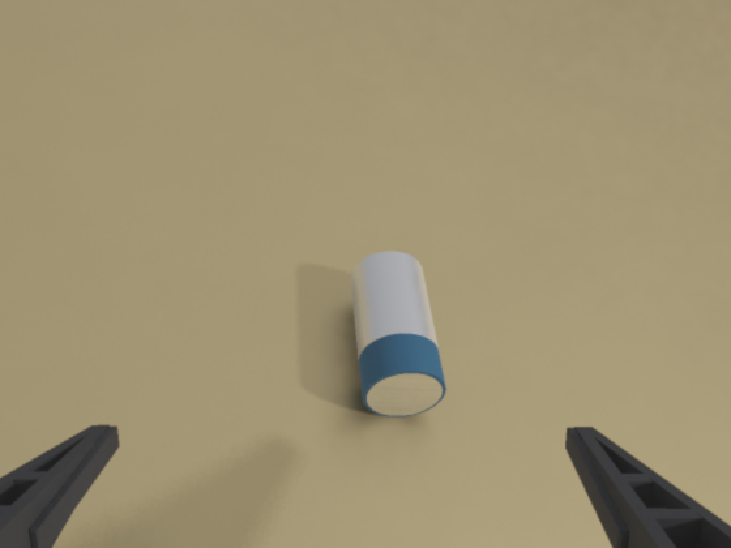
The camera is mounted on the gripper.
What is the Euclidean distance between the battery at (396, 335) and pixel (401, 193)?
about 4.2 inches
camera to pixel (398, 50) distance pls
about 15.3 inches
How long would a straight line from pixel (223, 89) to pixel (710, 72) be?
about 14.1 inches
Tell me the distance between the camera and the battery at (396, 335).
about 8.1 inches
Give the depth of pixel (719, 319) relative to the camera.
about 11.4 inches
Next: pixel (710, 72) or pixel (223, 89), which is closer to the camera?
pixel (223, 89)
